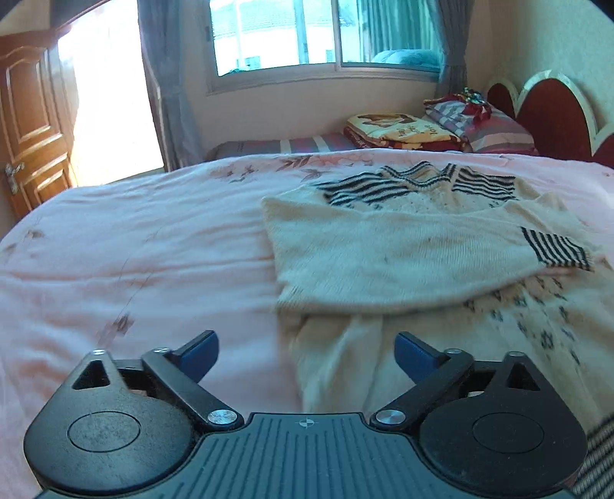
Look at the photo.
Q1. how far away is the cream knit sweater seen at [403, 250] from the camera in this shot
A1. 259 millimetres

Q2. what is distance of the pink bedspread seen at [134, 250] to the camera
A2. 306 millimetres

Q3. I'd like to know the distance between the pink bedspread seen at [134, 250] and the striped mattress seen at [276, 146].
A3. 1441 millimetres

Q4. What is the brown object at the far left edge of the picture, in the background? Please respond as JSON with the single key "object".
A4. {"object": "wooden door"}

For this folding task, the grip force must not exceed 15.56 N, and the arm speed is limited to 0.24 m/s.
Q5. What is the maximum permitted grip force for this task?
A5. The maximum permitted grip force is 15.56 N.

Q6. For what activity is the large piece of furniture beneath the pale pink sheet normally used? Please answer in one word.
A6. Sleeping

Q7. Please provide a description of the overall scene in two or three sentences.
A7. The photo shows a bedroom in which a light-coloured garment with dark striped bands lies on a bed covered by a pale pink sheet. A window with curtains, an open door and some pillows are visible in the background. Two dark gripper fingers extend into the foreground.

